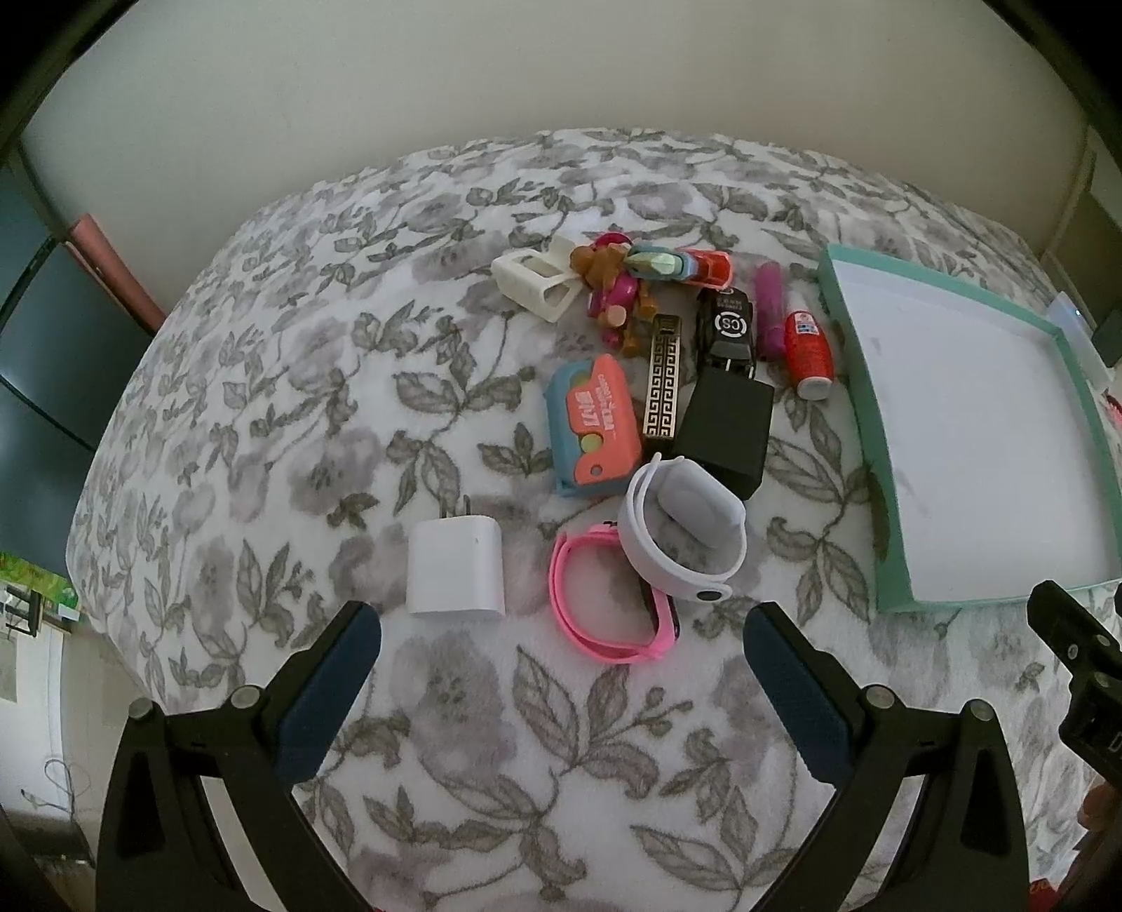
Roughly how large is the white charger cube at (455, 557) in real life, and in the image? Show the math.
Real size ≈ 4.3 cm
Edges: (455, 516), (455, 614)
Size in the image = 614 − 516 = 98 px
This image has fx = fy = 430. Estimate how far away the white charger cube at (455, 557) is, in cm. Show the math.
Distance = focal length × real size / size in the image = 430 × 4.3 / 98 = 18.9 cm
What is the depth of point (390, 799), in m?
0.159
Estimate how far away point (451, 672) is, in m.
0.184
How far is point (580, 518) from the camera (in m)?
0.205
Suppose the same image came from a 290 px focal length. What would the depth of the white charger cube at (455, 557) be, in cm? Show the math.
Distance = focal length × real size / size in the image = 290 × 4.3 / 98 = 12.7 cm
